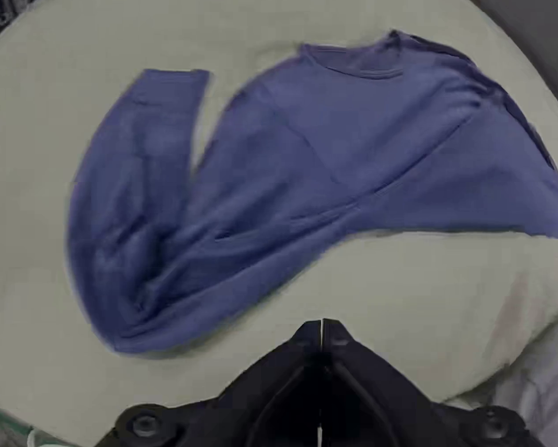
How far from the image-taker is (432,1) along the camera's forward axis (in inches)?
17.66

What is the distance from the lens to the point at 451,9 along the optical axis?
0.469m

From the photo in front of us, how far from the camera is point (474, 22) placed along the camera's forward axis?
1.598 ft

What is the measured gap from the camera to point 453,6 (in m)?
0.488
